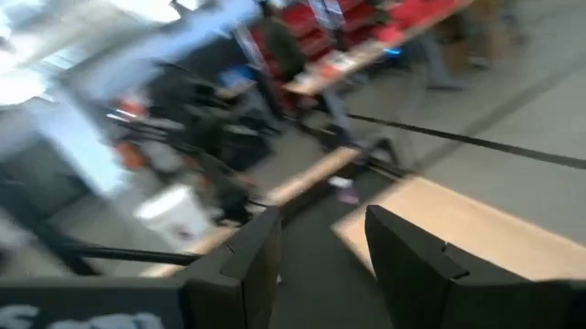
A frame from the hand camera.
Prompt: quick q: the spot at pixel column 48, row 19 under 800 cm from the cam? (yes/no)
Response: Yes.

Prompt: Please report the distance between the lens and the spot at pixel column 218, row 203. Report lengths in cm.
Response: 71

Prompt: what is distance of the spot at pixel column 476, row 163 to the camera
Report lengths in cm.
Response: 194

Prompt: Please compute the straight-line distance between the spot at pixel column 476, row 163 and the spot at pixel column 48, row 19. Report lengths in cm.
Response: 531

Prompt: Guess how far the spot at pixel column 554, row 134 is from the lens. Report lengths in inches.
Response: 72

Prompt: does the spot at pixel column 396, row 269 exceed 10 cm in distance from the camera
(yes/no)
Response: No.

